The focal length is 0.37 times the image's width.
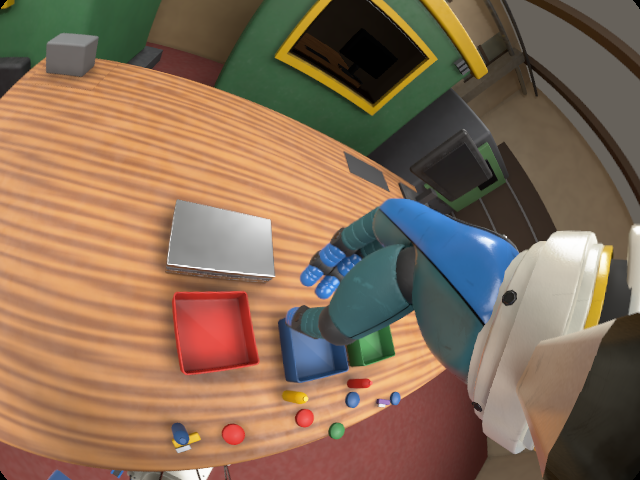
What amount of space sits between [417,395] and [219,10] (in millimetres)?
4361

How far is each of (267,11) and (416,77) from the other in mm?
1181

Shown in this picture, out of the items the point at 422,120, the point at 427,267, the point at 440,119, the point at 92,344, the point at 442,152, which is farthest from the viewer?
the point at 422,120

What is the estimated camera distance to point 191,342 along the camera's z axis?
35.8 cm

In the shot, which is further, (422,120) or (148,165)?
(422,120)

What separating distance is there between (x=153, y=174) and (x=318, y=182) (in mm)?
533

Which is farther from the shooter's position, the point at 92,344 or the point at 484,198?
the point at 484,198

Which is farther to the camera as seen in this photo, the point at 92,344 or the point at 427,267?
the point at 92,344

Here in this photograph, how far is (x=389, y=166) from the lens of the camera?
9.304ft

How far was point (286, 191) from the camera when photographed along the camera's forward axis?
692 millimetres

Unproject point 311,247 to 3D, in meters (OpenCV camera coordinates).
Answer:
(-0.023, 0.021, 0.654)

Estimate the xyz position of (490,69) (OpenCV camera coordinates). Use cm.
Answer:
(251.8, -251.8, 221.9)

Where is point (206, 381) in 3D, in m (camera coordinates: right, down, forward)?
(-0.204, 0.255, 0.342)

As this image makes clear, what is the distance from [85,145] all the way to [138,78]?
0.352 meters

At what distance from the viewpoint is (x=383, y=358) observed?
57.5 centimetres

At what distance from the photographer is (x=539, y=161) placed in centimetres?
246.7

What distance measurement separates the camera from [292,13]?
946 millimetres

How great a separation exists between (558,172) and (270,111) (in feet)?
13.413

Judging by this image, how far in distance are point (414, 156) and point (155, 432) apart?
2998 millimetres

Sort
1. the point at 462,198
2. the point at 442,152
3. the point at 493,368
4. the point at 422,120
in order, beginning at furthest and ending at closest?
the point at 462,198 > the point at 422,120 > the point at 442,152 > the point at 493,368

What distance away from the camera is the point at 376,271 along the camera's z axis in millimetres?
86

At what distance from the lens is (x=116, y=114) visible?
41.2 centimetres

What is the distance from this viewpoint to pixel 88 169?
33.0 centimetres
